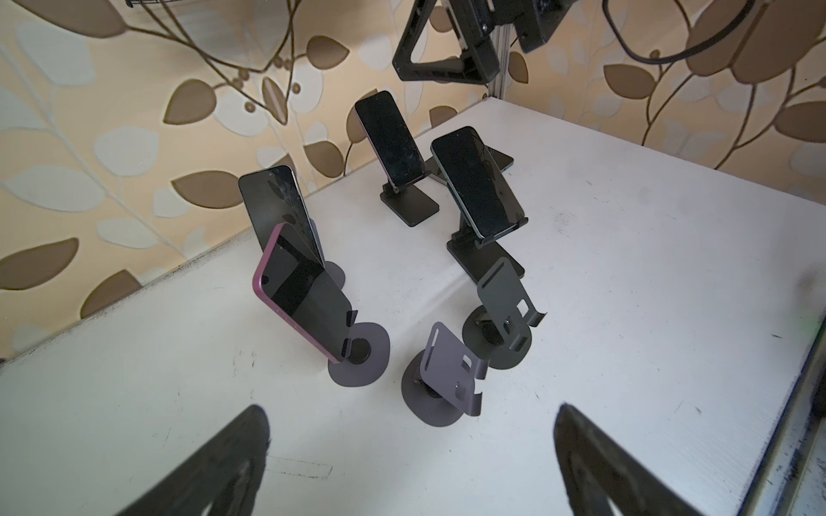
How far off is the phone stand at (440, 377) from whoever took this picture? Measure in centimetres. Return JSON.

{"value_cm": 27.7}

If you want to line up with the phone stand at (440, 377), is it a left or a right move? Return JSON.

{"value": "right"}

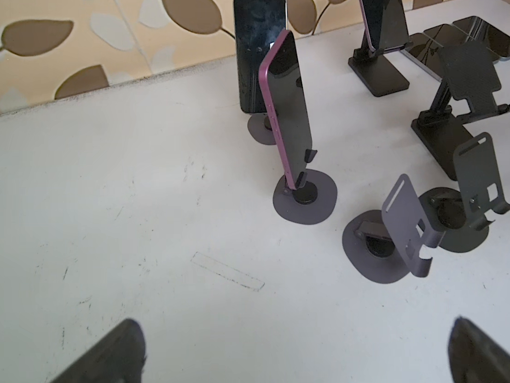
How far off is the black phone stand at (469, 81) from whoever took this picture? Measure in centimetres. Return JSON.

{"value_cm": 38.2}

If you want to line up with the black phone stand at (469, 81), is it a left or a right move? Return JSON.

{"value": "right"}

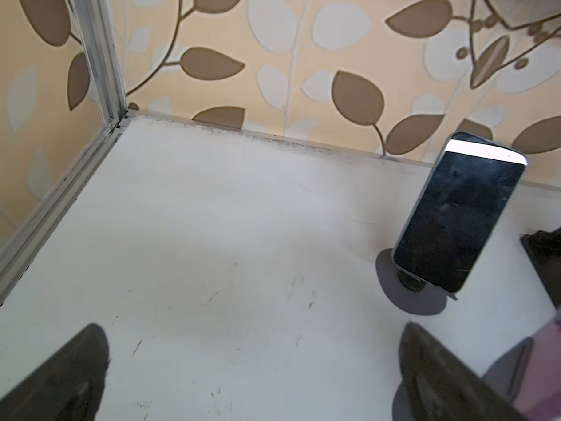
How far off is the taller phone at (476, 172) from whoever took this picture? Measure in centimetres. Return JSON.

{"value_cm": 29.5}

If you want to line up with the taller phone at (476, 172), is it a left or a right move? Return JSON.

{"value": "right"}

